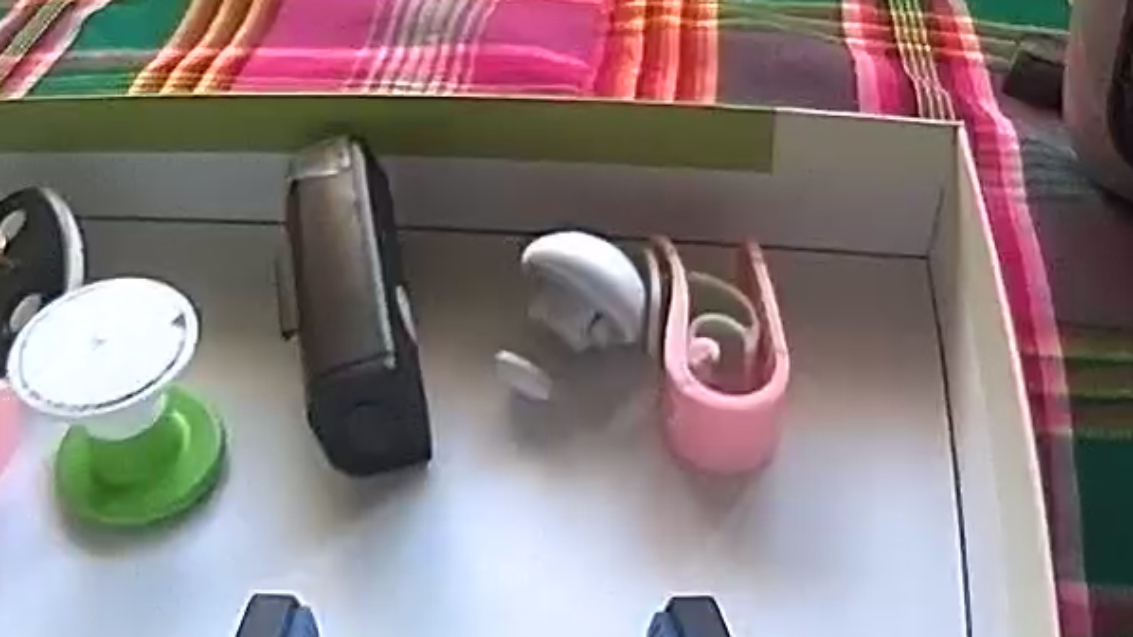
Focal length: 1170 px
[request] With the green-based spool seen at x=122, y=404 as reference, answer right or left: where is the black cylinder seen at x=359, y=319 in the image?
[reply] right
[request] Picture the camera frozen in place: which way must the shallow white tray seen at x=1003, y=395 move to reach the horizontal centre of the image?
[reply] left
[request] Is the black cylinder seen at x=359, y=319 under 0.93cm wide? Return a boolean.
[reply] false
